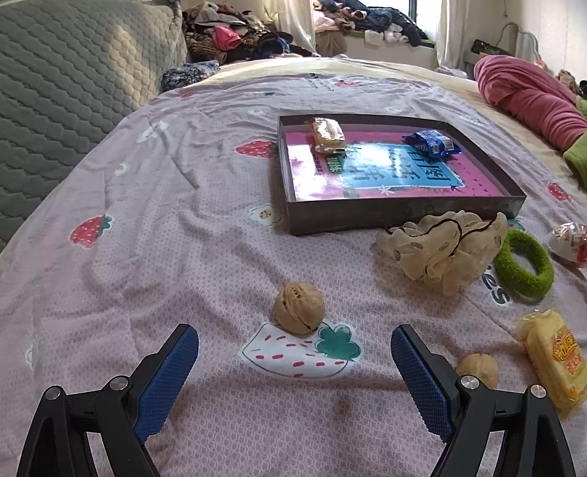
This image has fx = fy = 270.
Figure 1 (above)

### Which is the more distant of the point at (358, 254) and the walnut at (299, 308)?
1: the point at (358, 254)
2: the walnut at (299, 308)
1

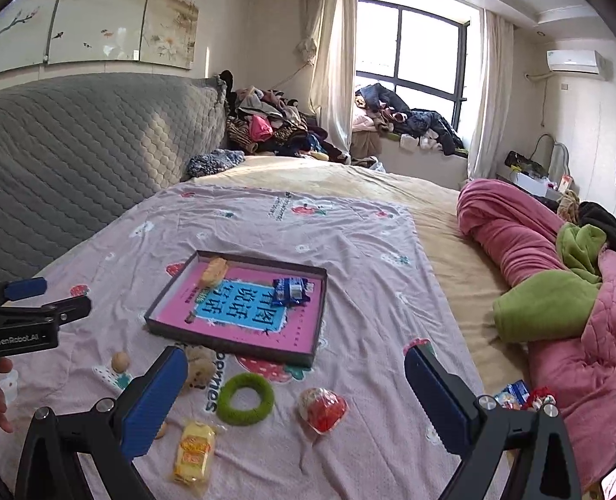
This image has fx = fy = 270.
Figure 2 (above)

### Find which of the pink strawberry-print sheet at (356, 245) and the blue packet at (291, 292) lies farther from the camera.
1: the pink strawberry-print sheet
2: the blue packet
1

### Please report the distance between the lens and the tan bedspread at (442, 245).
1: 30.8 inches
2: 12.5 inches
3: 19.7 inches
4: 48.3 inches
1

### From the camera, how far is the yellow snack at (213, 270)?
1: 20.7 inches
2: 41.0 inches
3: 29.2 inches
1

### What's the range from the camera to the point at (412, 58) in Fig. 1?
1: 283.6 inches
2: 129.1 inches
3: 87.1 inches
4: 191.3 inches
3

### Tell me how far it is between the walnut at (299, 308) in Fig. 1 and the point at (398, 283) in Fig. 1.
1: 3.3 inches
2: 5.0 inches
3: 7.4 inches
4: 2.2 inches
1

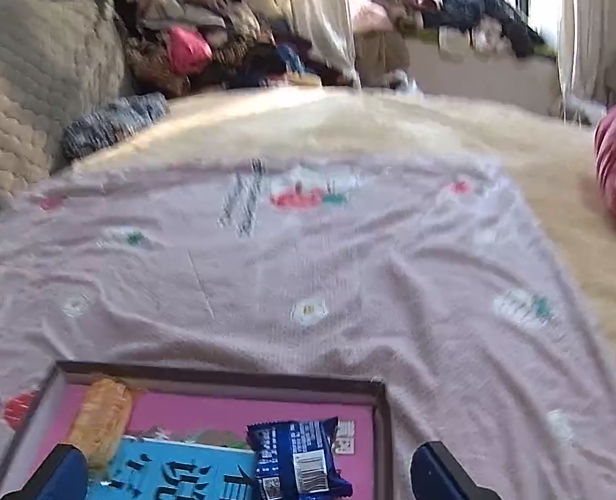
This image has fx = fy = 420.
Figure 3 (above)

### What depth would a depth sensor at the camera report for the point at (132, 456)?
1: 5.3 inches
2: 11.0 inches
2

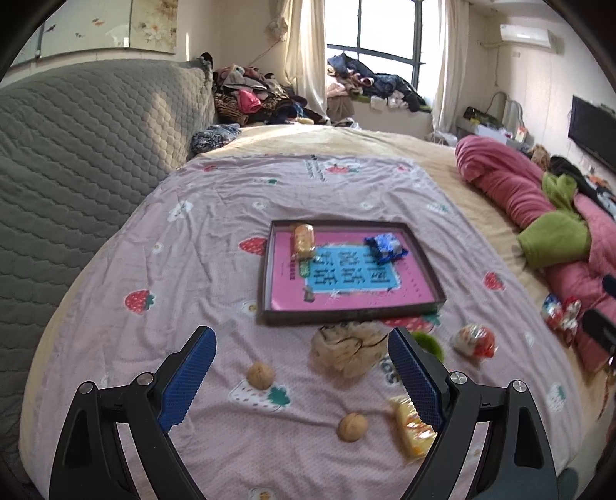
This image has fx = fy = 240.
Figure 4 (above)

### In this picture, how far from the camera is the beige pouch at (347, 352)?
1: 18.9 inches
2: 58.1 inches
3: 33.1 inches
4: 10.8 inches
4

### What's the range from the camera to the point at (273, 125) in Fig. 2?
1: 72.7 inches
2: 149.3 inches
1

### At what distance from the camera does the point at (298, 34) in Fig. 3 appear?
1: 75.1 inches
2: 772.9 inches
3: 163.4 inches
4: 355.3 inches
1

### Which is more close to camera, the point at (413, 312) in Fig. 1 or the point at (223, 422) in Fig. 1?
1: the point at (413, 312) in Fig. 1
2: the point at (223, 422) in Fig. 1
2

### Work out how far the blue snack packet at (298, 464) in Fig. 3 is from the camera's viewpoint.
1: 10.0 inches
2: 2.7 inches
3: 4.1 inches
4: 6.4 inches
1

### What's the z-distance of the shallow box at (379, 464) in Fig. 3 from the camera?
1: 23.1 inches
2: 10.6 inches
2

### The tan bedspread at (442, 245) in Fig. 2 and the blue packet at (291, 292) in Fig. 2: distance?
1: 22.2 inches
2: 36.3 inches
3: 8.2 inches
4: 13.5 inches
1

